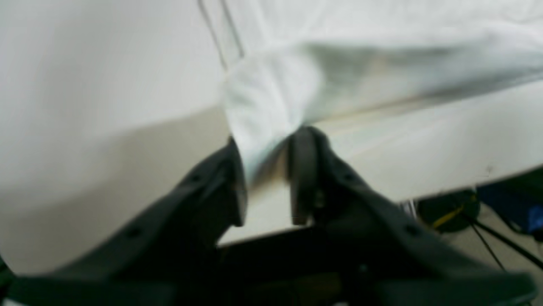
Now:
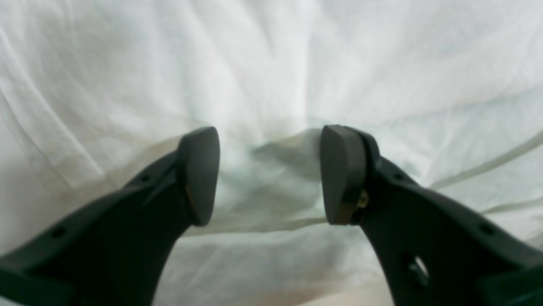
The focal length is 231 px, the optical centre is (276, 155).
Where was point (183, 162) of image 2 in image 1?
on the gripper
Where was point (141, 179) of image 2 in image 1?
on the gripper
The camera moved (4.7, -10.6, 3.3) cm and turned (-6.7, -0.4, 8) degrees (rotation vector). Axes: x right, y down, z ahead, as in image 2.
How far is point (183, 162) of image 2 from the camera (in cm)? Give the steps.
Same point in image 1: it moves with the camera, so can't triangulate
Estimated depth ≈ 8.4 cm
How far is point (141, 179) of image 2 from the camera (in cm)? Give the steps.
Same point in image 1: it moves with the camera, so can't triangulate
Estimated depth ≈ 7.8 cm
